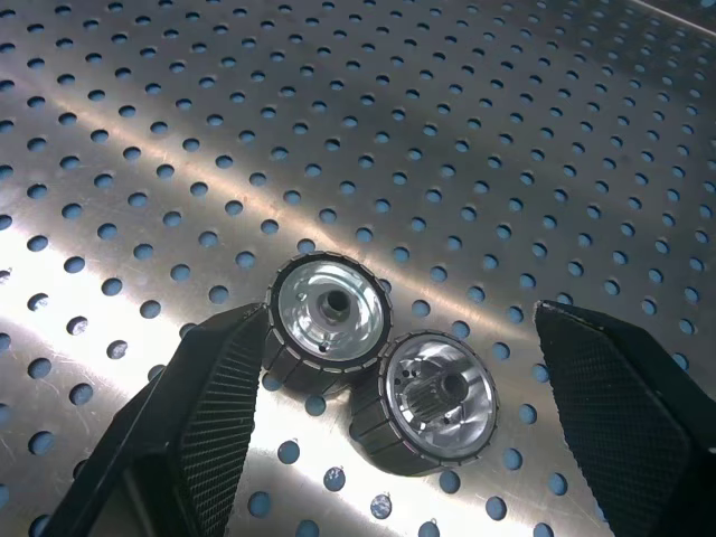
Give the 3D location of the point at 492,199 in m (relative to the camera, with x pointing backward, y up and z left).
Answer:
(-0.244, 0.038, -0.078)

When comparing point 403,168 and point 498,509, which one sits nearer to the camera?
point 498,509

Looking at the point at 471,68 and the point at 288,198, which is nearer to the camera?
the point at 288,198

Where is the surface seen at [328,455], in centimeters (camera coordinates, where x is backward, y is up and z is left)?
(-17.0, -7.2, 0.9)

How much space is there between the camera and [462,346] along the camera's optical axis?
165 mm

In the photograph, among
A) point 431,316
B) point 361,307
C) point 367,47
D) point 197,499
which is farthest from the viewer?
point 367,47

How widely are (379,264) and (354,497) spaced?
101mm

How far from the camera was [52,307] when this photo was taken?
17.5 centimetres

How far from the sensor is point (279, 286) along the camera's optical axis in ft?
0.516

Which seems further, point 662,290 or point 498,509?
point 662,290

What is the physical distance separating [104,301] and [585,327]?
0.175m

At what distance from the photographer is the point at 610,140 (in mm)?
286

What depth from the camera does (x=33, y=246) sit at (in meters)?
0.188

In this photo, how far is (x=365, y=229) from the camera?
0.223 metres

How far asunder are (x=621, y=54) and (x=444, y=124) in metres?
0.182

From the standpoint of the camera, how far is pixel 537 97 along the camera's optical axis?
0.957 feet

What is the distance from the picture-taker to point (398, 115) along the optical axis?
0.862 feet

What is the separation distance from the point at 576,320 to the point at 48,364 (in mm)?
182

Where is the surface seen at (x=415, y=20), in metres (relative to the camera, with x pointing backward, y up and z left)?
(-0.301, 0.170, -0.044)

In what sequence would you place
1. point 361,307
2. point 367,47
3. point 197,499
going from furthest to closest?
point 367,47
point 361,307
point 197,499

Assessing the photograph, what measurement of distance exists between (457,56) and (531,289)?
170mm

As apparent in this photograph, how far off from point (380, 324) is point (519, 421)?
0.084m

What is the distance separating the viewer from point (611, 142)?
28.5 cm
